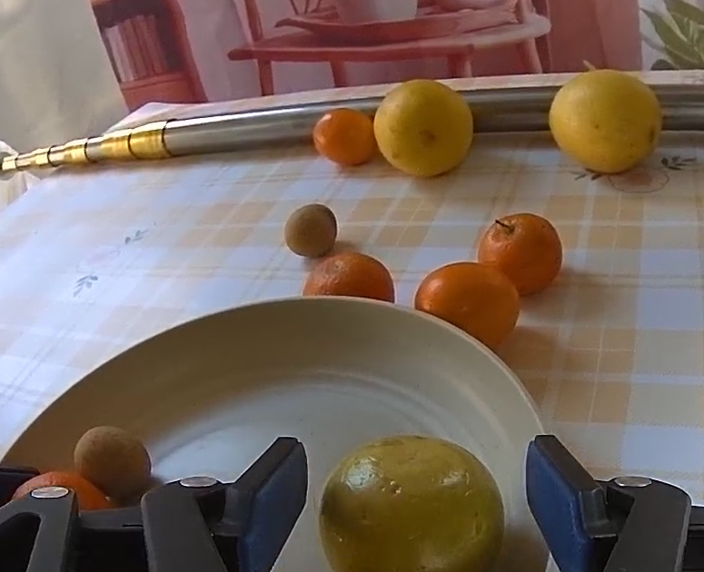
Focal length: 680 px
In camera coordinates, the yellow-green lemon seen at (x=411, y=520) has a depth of 13.9 cm.
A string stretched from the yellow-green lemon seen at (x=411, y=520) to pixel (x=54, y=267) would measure 35.3 cm.
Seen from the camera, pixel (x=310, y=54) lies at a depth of 91.6 cm.
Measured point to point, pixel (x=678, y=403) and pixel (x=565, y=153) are 17.4 cm apart.
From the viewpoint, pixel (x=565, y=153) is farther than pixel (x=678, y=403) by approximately 13.5 cm.
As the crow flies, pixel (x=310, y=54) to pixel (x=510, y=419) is 81.5 cm.
